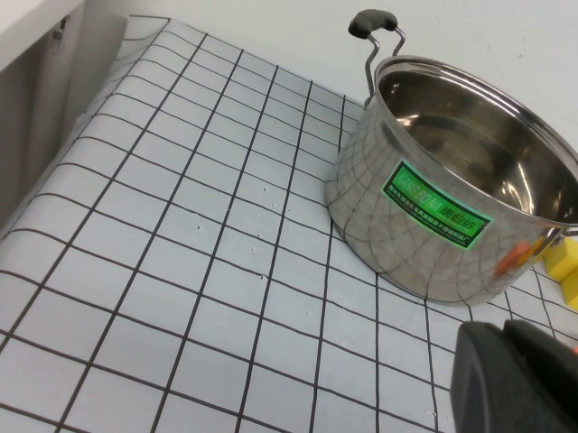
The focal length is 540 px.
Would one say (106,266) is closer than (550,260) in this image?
Yes

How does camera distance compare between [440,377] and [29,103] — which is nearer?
[440,377]

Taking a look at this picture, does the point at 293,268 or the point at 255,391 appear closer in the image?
the point at 255,391

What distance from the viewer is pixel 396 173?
1.471 feet

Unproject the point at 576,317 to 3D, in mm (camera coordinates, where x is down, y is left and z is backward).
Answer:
(99, -308, -582)

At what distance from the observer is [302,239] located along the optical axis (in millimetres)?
486

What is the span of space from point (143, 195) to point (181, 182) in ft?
0.135

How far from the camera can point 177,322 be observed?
14.60 inches

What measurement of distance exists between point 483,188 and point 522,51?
0.677 feet

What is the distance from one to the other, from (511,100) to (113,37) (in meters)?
0.469

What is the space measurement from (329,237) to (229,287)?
0.128 metres

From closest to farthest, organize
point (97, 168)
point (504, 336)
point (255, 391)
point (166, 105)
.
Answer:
point (504, 336) → point (255, 391) → point (97, 168) → point (166, 105)

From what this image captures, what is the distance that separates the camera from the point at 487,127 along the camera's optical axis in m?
0.585

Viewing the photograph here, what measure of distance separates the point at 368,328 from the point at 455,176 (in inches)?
5.44

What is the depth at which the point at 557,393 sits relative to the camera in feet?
0.283

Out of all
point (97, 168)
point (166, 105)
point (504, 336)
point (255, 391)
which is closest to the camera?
point (504, 336)

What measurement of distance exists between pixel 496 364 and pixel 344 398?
309 mm

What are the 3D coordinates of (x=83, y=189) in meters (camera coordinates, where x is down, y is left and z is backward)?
(-0.026, 0.156, -0.423)

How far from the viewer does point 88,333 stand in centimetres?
33.9

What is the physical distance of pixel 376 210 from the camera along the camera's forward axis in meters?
0.472

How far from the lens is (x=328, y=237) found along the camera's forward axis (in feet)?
1.650

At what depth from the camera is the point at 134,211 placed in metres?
0.428

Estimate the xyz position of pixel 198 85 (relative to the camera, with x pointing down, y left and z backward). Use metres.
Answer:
(-0.154, 0.097, -0.606)
